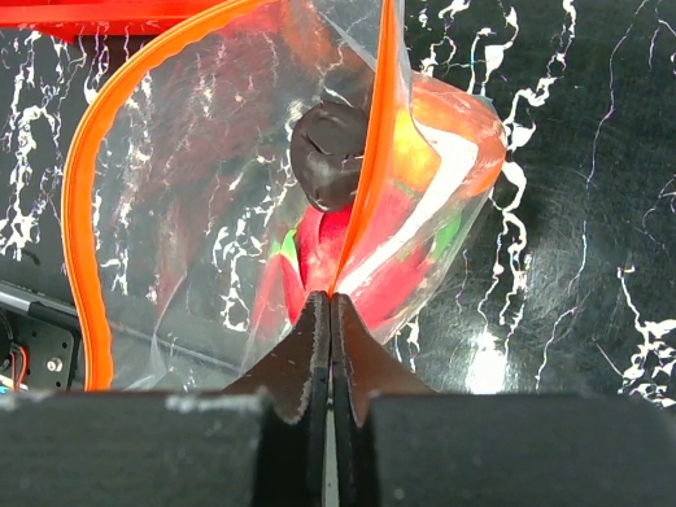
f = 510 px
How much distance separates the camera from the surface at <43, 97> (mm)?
approximately 499 mm

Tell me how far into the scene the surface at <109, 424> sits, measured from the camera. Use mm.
approximately 33 mm

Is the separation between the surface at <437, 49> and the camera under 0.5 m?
yes

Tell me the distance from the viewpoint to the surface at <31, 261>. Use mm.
approximately 513 mm

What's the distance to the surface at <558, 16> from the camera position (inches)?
approximately 13.8 in

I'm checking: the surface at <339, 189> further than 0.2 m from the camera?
yes

